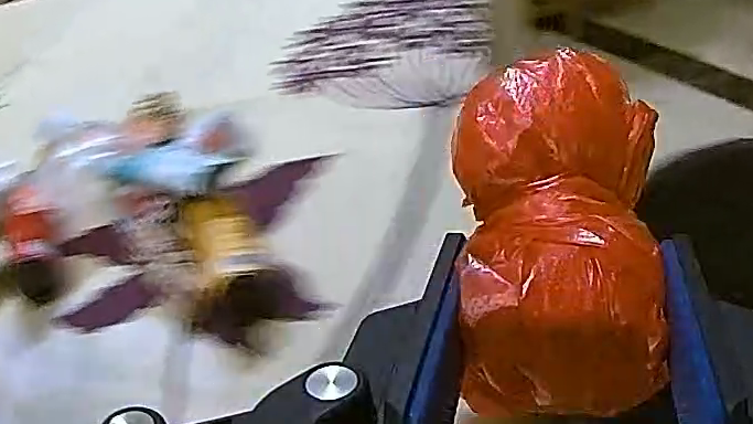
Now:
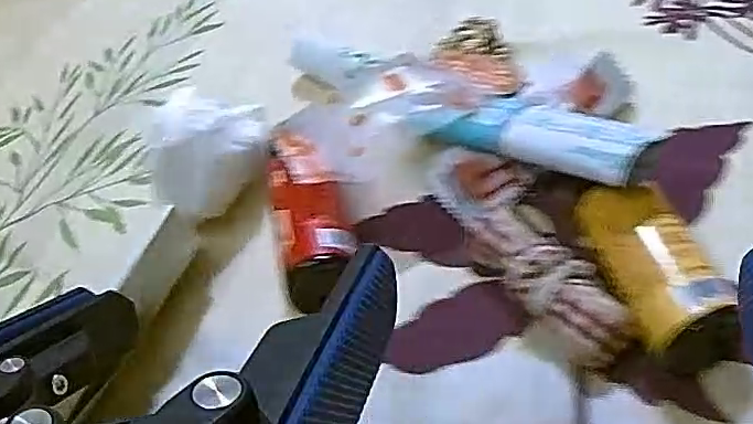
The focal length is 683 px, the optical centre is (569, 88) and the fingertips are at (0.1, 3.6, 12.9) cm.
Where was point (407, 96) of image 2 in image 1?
[93, 147]
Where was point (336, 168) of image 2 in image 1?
[51, 202]
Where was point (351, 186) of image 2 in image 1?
[58, 214]
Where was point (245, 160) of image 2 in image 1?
out of view
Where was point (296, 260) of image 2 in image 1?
[17, 260]
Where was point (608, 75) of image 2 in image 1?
[232, 127]
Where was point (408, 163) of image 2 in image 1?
[101, 198]
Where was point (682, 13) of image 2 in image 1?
[310, 77]
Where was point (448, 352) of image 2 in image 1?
[105, 319]
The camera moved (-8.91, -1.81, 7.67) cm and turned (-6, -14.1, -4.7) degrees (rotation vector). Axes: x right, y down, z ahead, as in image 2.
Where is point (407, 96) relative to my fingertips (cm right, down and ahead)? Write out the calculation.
Match in image 1: (93, 147)
Lens distortion: too large to triangulate
Depth by eye ~ 20.1 cm
Right of the camera = (x - centre x) * depth / focal length = (407 - 569) * 20.1 / 683 = -4.8 cm
Down from the camera = (y - centre y) * depth / focal length = (96 - 88) * 20.1 / 683 = 0.2 cm
From the fingertips = (right, down, depth) - fingertips = (-4.8, 0.2, 20.1) - (0.1, 3.6, 12.9) = (-4.9, -3.4, 7.2) cm
Between the fingers? no
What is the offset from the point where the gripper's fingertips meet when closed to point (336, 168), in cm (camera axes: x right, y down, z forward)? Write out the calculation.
Match in image 1: (51, 202)
Lens distortion: too large to triangulate
Depth by eye ~ 19.0 cm
Right of the camera ~ -6.8 cm
Down from the camera ~ 2.3 cm
From the fingertips = (right, down, depth) - fingertips = (-6.8, 2.3, 19.0) - (0.1, 3.6, 12.9) = (-6.9, -1.3, 6.1) cm
Between the fingers? no
